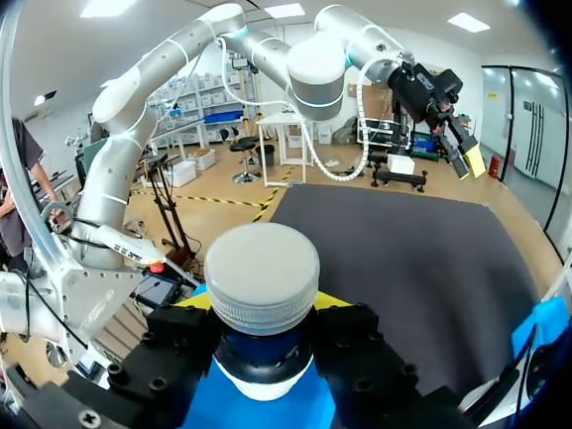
greater camera distance (the grey cap at (261, 277), the spot at (258, 210)) ... the spot at (258, 210)
greater camera distance (the spot at (311, 103), the spot at (250, 160)) ... the spot at (250, 160)
greater camera distance (the spot at (342, 246), the spot at (251, 79)) ... the spot at (251, 79)
